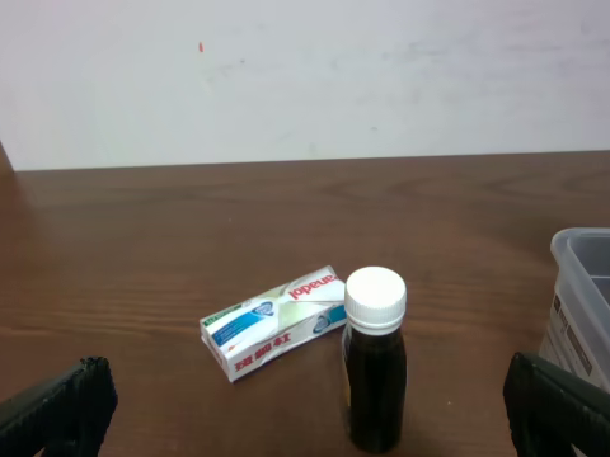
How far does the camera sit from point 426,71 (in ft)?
1.783

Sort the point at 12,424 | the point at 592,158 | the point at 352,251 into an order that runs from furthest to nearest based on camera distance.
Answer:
the point at 592,158, the point at 352,251, the point at 12,424

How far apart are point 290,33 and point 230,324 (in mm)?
403

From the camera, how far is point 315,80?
0.562m

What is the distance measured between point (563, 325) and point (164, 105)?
560 millimetres

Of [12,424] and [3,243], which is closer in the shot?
[12,424]

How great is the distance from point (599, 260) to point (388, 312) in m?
0.154

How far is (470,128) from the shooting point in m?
0.579

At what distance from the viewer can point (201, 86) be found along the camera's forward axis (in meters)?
0.581

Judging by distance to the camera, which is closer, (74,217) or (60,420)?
(60,420)

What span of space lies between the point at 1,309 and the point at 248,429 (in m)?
0.280

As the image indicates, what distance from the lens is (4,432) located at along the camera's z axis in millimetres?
62

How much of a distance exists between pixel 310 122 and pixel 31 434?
0.562 metres

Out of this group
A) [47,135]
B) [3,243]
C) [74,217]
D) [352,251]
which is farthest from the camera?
[47,135]

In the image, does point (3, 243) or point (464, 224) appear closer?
point (464, 224)

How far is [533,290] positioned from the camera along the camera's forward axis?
350 mm

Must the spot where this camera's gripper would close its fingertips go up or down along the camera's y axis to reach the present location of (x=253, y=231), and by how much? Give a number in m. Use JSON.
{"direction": "up", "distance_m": 0.030}

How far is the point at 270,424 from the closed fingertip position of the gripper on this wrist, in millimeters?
190

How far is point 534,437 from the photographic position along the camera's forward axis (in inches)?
3.32

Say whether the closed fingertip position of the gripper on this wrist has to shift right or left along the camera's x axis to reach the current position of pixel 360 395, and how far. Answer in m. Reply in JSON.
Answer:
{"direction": "right", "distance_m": 0.031}

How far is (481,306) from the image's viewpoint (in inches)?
13.31

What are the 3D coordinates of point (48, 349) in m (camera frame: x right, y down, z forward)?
(-0.208, 0.098, 0.329)

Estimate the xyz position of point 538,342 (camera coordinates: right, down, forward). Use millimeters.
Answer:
(170, 83, 302)

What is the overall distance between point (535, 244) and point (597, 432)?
383 mm

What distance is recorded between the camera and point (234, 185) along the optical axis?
570 mm

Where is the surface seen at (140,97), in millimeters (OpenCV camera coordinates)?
(-241, -192, 597)

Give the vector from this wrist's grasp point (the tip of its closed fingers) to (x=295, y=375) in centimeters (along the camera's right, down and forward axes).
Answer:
(-0.5, 7.0, 19.7)
